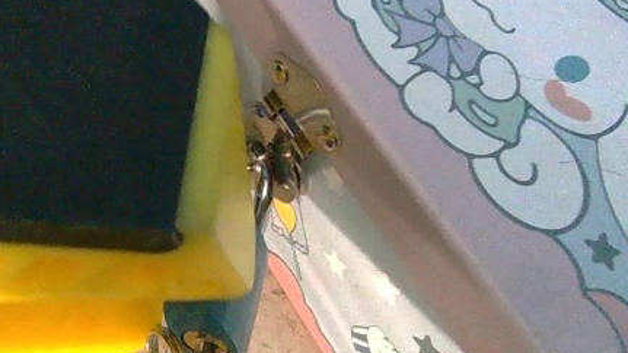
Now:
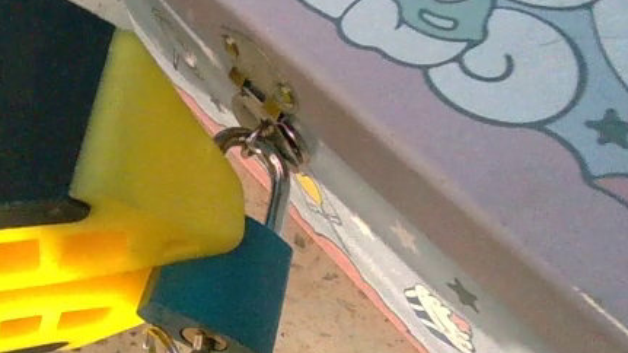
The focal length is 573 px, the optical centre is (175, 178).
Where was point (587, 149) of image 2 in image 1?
[585, 263]
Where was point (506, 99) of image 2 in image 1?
[529, 204]
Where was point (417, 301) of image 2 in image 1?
[364, 338]
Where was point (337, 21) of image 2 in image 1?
[400, 88]
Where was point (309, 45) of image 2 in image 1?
[375, 105]
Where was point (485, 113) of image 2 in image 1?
[514, 212]
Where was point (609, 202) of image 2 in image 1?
[596, 312]
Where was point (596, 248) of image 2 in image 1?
[585, 350]
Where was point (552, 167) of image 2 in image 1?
[559, 273]
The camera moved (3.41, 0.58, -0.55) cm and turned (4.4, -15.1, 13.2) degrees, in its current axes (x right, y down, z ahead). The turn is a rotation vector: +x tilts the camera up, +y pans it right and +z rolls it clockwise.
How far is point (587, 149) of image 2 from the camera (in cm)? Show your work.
Match in image 1: (585, 263)
Lens distortion: too large to triangulate
Estimated depth ≈ 7.5 cm
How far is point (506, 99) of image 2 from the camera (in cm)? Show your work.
Match in image 1: (529, 204)
Lens distortion: small
With the camera's turn undone = (529, 204) rotated by (-4.4, 15.1, -13.2) degrees = (786, 138)
Shift in x = 786 − 506 = 280 px
Pixels from centre = 786 − 175 = 611 px
Depth = (focal length × move right − pixels from centre × move ahead) ÷ shift = (573 × 3.41 − 611 × (-0.55)) ÷ 280 = (1953.93 − (-336.05)) ÷ 280 = 2289.98 ÷ 280 = 8.2 cm
